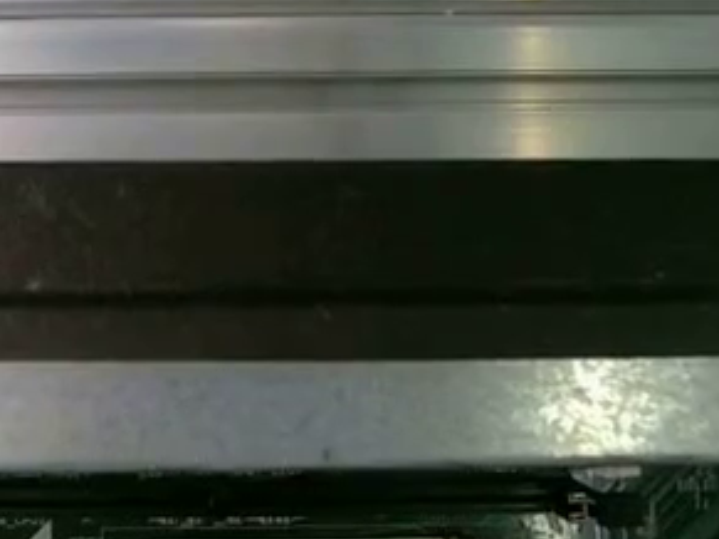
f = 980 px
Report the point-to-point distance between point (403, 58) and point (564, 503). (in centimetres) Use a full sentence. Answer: Point (564, 503) lies at a distance from point (403, 58) of about 11.0 centimetres.
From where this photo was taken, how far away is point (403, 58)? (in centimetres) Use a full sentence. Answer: From where the picture was taken, point (403, 58) is about 24.6 centimetres away.
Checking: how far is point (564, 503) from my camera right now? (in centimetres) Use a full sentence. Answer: The distance from the camera to point (564, 503) comes out to 21.5 centimetres.
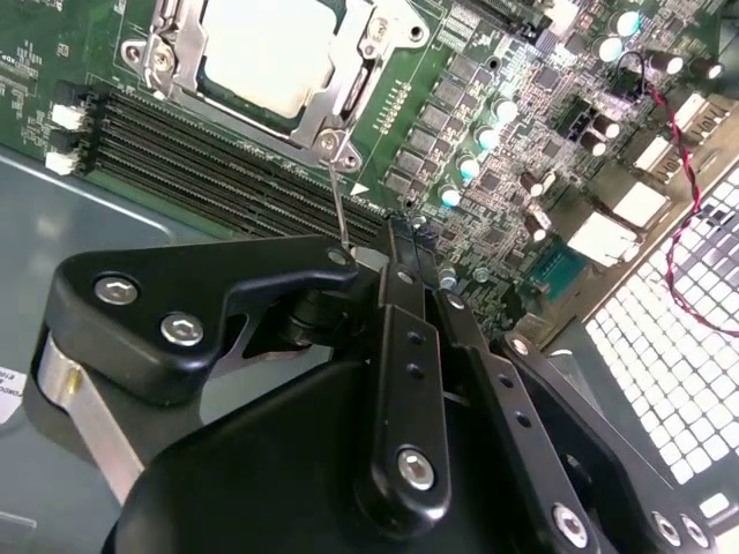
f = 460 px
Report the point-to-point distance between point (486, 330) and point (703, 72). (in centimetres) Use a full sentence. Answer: Point (703, 72) lies at a distance from point (486, 330) of about 14.3 centimetres.
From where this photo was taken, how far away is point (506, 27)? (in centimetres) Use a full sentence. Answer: From where the picture was taken, point (506, 27) is about 16.5 centimetres away.
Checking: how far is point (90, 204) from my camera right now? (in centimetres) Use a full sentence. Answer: The distance from the camera to point (90, 204) comes out to 19.7 centimetres.
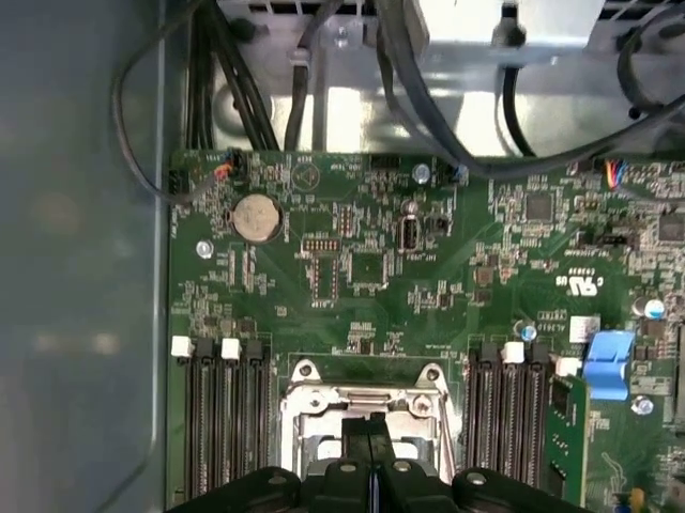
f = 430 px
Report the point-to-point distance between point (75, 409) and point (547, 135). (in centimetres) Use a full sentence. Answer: Point (547, 135) lies at a distance from point (75, 409) of about 21.8 centimetres.
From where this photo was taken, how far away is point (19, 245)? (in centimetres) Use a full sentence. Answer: From where the picture was taken, point (19, 245) is about 10.8 centimetres away.
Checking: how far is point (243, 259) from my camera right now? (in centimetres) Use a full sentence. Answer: The distance from the camera to point (243, 259) comes out to 18.8 centimetres.
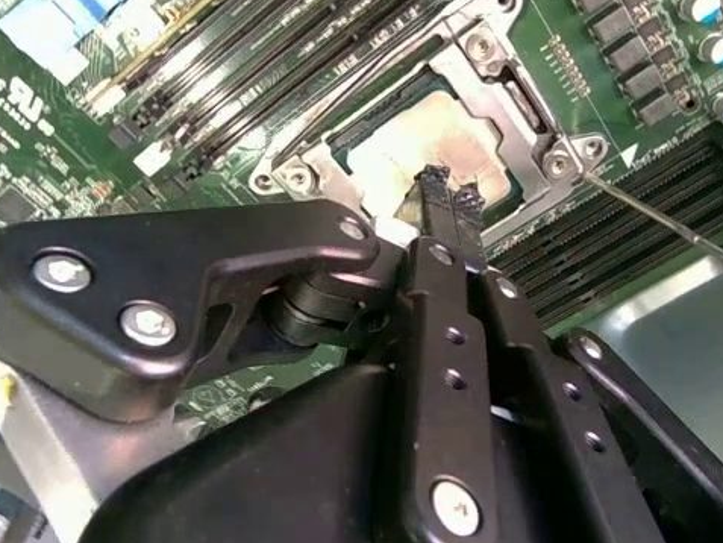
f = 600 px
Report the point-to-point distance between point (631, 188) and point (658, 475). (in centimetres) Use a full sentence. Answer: Point (658, 475) lies at a distance from point (631, 188) of about 12.1 centimetres.
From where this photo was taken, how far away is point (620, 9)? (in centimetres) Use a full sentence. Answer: From where the picture was taken, point (620, 9) is about 16.3 centimetres away.
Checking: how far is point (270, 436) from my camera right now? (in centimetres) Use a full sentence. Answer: The distance from the camera to point (270, 436) comes out to 7.0 centimetres.
